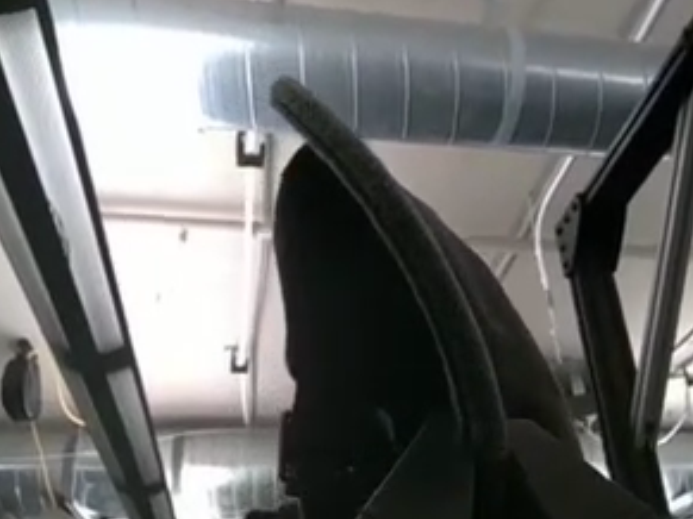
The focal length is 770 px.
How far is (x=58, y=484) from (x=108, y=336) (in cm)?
212.7

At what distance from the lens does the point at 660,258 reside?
63.1 cm

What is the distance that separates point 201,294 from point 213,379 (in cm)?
69.9

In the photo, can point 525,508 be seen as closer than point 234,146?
Yes

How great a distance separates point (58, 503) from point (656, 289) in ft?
12.624

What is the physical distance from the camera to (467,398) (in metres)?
0.093

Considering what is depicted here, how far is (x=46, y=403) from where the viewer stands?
11.809ft

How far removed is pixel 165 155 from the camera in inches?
95.78

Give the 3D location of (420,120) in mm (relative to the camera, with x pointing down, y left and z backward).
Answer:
(-299, -163, -1683)

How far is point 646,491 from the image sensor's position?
0.610 meters

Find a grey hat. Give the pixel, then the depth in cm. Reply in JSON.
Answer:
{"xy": [372, 324], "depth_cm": 12.5}

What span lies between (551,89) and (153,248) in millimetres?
1626

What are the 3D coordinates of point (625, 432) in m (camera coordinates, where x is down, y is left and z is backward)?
(0.150, -0.242, -0.647)

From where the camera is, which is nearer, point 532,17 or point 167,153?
point 532,17

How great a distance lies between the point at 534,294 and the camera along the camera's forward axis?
307.5cm

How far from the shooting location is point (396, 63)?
1625 millimetres

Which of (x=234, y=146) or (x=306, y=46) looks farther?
(x=234, y=146)

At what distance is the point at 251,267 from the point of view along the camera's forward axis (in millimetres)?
2899
